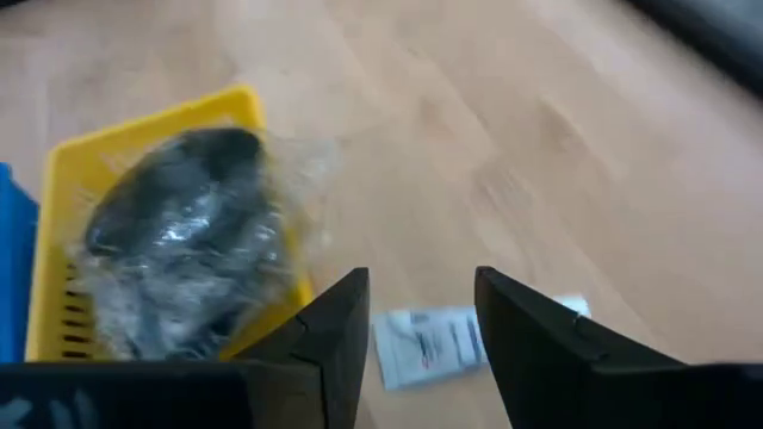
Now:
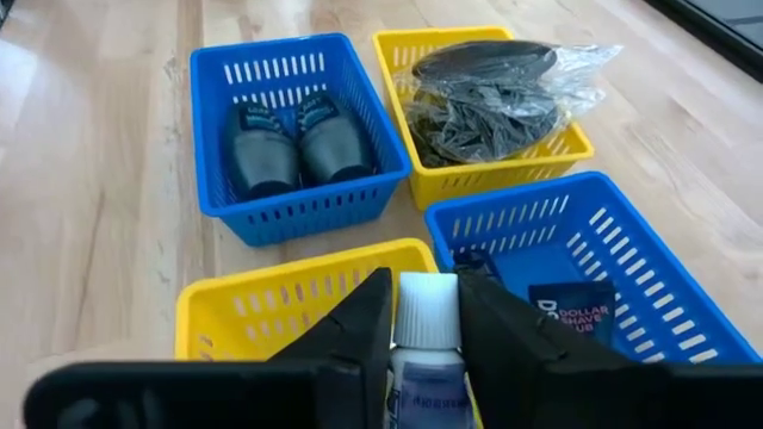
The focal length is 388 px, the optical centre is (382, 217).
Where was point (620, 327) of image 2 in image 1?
out of view
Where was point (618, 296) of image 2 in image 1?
out of view
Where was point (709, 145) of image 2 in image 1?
[592, 183]
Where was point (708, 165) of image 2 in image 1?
[586, 220]
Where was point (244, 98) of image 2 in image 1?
out of view
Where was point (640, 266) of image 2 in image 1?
out of view
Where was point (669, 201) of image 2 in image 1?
hidden
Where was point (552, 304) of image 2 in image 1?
out of view
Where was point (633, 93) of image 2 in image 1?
[492, 109]
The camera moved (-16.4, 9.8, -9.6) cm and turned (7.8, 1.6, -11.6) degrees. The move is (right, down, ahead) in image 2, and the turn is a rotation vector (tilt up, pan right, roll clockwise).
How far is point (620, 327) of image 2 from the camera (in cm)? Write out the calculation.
In image 1: out of view, so can't triangulate
Estimated depth ~ 21.8 cm
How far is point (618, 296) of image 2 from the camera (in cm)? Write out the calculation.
In image 1: out of view, so can't triangulate
Estimated depth ~ 21.7 cm
